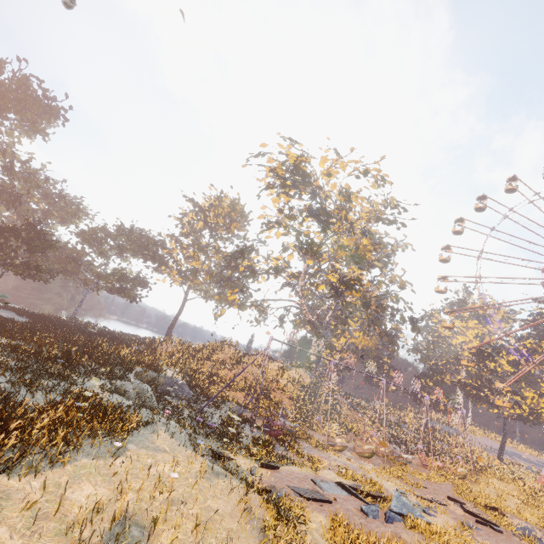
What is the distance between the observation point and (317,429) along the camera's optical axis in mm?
25031

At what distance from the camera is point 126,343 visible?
100 feet

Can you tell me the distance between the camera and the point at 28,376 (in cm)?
964

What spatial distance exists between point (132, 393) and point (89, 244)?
39118mm

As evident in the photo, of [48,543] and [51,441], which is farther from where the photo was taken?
[51,441]

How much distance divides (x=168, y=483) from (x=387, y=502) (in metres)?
12.0

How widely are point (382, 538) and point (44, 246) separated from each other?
3504 centimetres

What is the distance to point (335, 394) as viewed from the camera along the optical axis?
32906mm

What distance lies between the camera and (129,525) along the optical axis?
496 centimetres

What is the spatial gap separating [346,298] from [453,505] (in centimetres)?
2044

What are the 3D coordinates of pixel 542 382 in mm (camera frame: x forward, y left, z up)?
(55062, -54804, -22283)

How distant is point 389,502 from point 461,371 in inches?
3287

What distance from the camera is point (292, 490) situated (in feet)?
36.2

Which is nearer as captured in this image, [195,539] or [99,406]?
[195,539]

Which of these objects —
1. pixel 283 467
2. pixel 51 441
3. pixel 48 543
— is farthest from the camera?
pixel 283 467

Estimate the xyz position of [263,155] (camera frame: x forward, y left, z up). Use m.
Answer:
(25.80, 0.85, 11.00)

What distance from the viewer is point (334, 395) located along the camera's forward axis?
31.2 metres

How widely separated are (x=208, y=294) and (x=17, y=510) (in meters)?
57.9

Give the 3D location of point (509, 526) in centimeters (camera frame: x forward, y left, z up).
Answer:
(1555, -1358, -1455)

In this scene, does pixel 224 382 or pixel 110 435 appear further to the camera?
pixel 224 382

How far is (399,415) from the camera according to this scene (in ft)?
198

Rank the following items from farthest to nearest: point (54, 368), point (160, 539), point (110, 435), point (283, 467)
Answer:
point (283, 467), point (54, 368), point (110, 435), point (160, 539)

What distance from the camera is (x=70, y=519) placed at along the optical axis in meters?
4.81
